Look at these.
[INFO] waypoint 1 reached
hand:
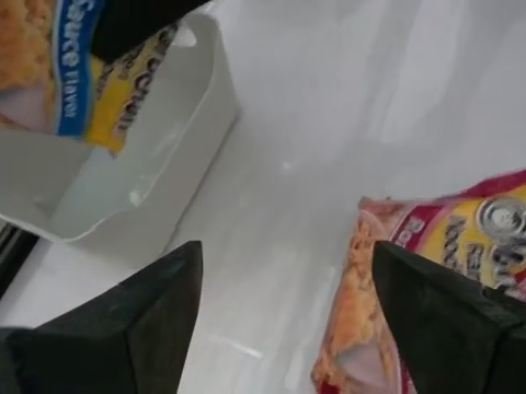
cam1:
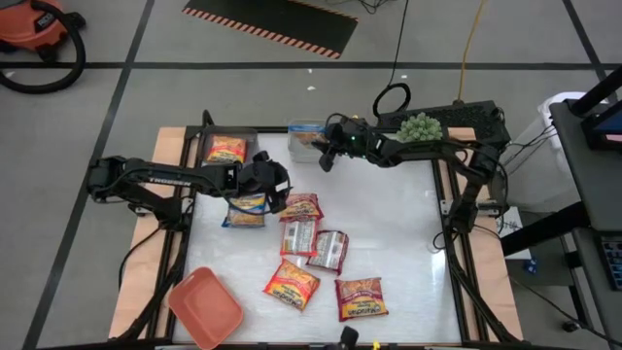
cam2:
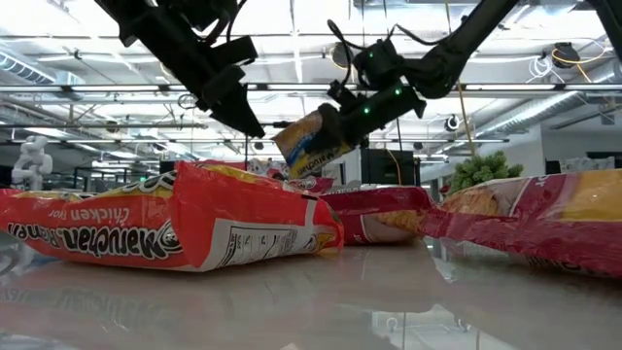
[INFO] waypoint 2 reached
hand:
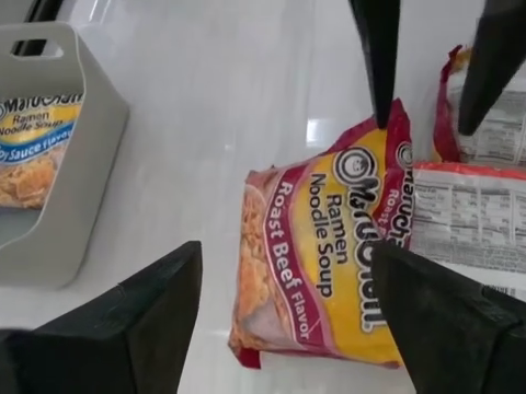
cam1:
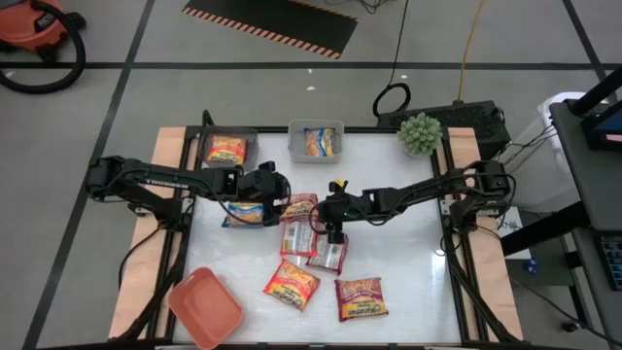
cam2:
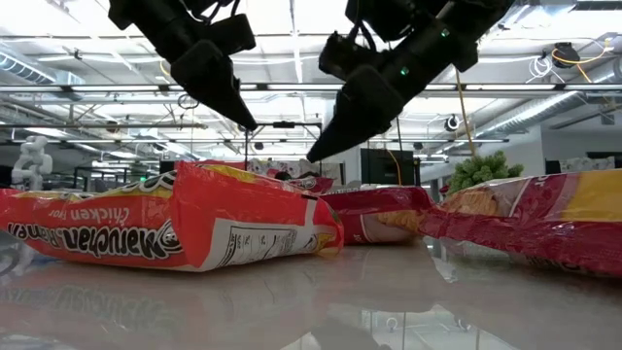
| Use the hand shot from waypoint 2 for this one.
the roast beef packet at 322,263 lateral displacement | Right 22 mm. |
